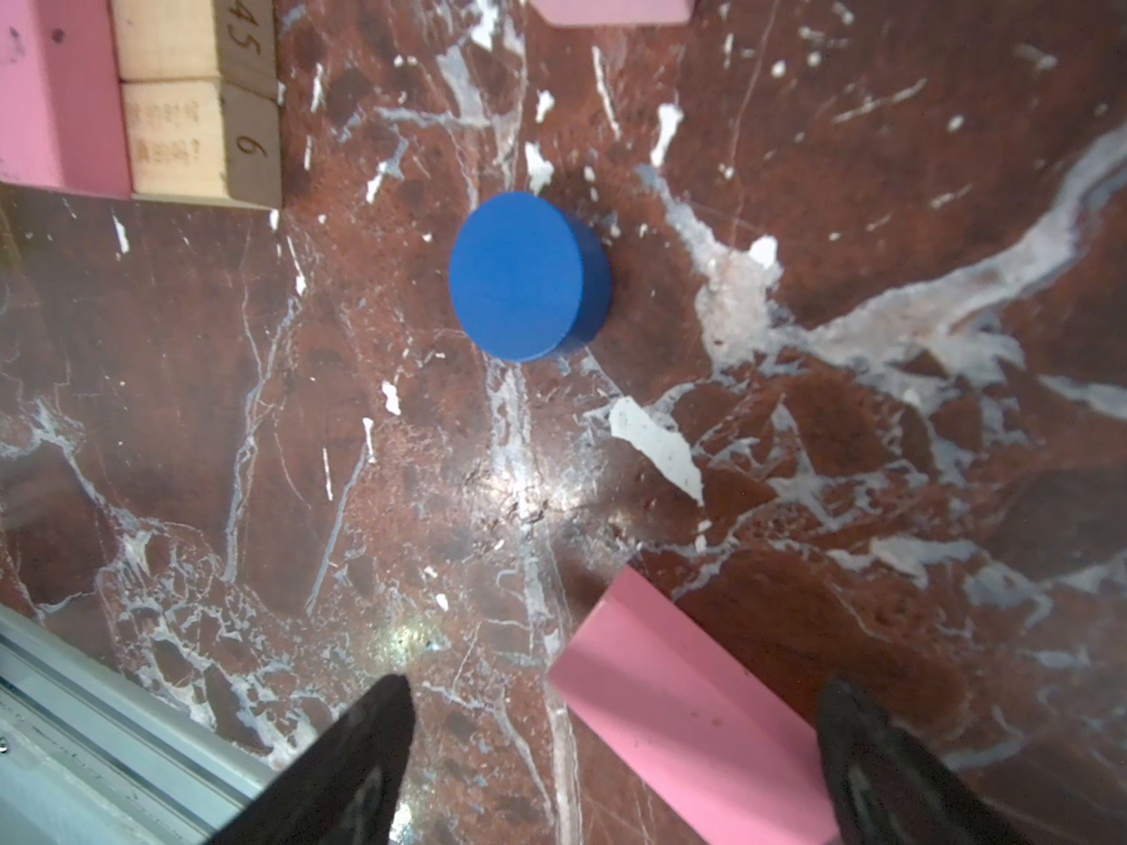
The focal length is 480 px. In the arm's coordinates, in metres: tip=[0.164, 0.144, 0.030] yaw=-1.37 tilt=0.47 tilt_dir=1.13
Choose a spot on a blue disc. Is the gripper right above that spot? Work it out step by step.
Blue disc: pixel (530, 279)
Where the gripper would land: (618, 672)
Error right in the picture ≈ -0.017 m
Error up in the picture ≈ 0.076 m
Picture right, in the arm's axes = (cos(yaw), sin(yaw)) = (cos(-1.37), sin(-1.37)) = (0.199, -0.980)
Picture up, in the arm's axes = (-sin(yaw), cos(yaw)) = (0.980, 0.199)
Move = error right × picture right + error up × picture up = -0.017 × (0.199, -0.980) + 0.076 × (0.980, 0.199) = (0.071, 0.032) m
Goal = tip + move = (0.164, 0.144) + (0.071, 0.032) = (0.235, 0.176) m
Distance to move = √(0.071² + 0.032²) = 0.078 m
Lined up (within 0.02 m)? 0.078 ≥ 0.02, so no
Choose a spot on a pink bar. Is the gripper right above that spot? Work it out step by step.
Pink bar: pixel (722, 749)
Where the gripper would land: (618, 672)
Error right in the picture ≈ 0.023 m
Error up in the picture ≈ -0.010 m
Picture right, in the arm's axes = (cos(yaw), sin(yaw)) = (cos(-1.37), sin(-1.37)) = (0.199, -0.980)
Picture up, in the arm's axes = (-sin(yaw), cos(yaw)) = (0.980, 0.199)
Move = error right × picture right + error up × picture up = 0.023 × (0.199, -0.980) + (-0.010) × (0.980, 0.199) = (-0.005, -0.025) m
Goal = tip + move = (0.164, 0.144) + (-0.005, -0.025) = (0.159, 0.119) m
Distance to move = √((-0.005)² + (-0.025)²) = 0.025 m
Lined up (within 0.02 m)? 0.025 ≥ 0.02, so no
